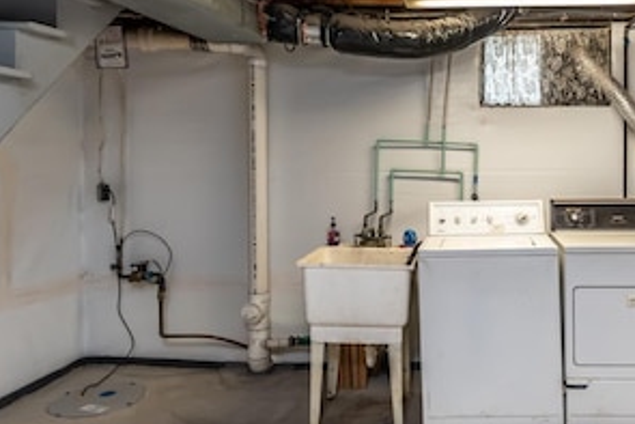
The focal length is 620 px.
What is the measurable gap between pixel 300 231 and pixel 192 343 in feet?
3.35

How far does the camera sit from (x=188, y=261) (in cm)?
425

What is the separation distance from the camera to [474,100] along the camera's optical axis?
373 centimetres

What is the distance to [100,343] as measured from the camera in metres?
4.43

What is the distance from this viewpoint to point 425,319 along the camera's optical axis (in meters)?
2.84

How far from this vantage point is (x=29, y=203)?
156 inches

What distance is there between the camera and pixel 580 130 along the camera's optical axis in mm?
3552

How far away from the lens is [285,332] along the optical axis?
4.03m

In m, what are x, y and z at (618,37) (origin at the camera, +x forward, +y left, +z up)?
(3.48, -1.82, 1.07)

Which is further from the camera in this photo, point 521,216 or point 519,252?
point 521,216

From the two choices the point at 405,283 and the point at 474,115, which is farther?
the point at 474,115

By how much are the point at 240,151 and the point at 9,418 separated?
1866mm

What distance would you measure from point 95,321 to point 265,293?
1.22 m

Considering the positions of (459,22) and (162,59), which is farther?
(162,59)

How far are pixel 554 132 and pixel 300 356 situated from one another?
2121 millimetres

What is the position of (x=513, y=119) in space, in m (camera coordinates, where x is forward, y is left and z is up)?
(3.67, -1.21, 0.57)

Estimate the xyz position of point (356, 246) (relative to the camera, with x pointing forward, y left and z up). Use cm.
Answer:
(373, -25, -21)

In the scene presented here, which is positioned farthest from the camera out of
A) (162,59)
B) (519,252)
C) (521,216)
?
(162,59)

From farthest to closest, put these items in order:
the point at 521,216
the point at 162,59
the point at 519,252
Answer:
the point at 162,59
the point at 521,216
the point at 519,252

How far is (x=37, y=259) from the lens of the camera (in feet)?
13.3

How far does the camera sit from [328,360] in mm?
3518

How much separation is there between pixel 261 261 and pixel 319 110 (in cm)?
100

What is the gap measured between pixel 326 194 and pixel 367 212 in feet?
0.92
